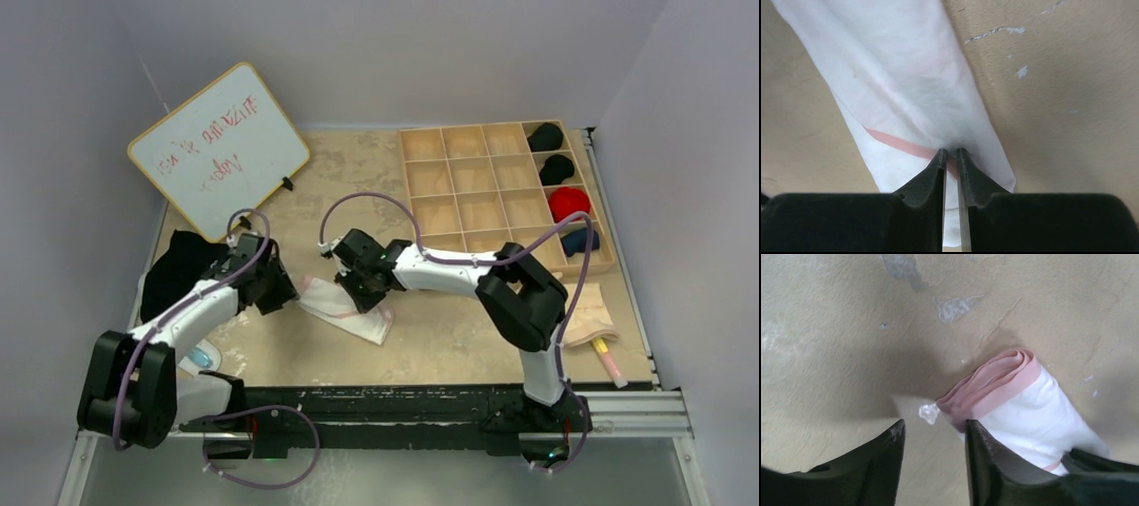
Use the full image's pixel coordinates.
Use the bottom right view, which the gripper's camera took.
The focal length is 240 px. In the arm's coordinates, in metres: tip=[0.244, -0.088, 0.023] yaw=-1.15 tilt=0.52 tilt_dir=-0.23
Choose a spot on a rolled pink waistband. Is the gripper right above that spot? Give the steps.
Rolled pink waistband: at (994, 382)
Spot straight below the gripper: (932, 410)
Offset right in the image ≈ 0.039 m
Offset up in the image ≈ 0.021 m
Image right, in the arm's axes = (cos(yaw), sin(yaw)) = (cos(-1.15), sin(-1.15)) = (0.408, -0.913)
Image up, in the arm's axes = (-sin(yaw), cos(yaw)) = (0.913, 0.408)
Move = offset right × image right + offset up × image up = 0.039 × (0.408, -0.913) + 0.021 × (0.913, 0.408) = (0.035, -0.027) m
New position = tip + move = (0.244, -0.088) + (0.035, -0.027) = (0.279, -0.115) m
Length of the move = √(0.035² + (-0.027)²) = 0.044 m
Lined up (within 0.02 m)? 0.044 ≥ 0.02, so no
